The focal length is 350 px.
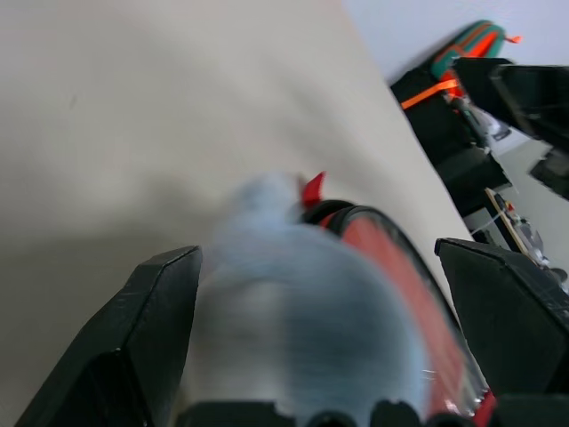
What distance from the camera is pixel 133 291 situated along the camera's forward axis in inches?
2.75

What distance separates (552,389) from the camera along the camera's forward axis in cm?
6.1

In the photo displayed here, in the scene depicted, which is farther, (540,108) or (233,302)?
(540,108)

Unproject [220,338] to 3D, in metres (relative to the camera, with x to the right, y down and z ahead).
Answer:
(-0.017, 0.032, 0.092)

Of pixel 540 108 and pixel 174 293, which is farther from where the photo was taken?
pixel 540 108

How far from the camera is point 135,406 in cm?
6.2

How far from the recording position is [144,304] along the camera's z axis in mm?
67

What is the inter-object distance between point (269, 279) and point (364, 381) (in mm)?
35

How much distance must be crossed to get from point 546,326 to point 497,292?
1.4 centimetres

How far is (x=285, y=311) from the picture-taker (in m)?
0.093

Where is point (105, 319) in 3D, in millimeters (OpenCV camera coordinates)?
(-33, 19, 63)

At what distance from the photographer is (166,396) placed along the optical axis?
73 millimetres

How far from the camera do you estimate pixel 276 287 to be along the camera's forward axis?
0.312 feet

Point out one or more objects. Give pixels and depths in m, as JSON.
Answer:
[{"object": "pale blue-grey plastic bag", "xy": [293, 302], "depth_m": 0.095}]

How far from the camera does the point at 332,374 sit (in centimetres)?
8.8

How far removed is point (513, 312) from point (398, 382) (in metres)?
0.034

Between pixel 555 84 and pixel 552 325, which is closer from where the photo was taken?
pixel 552 325
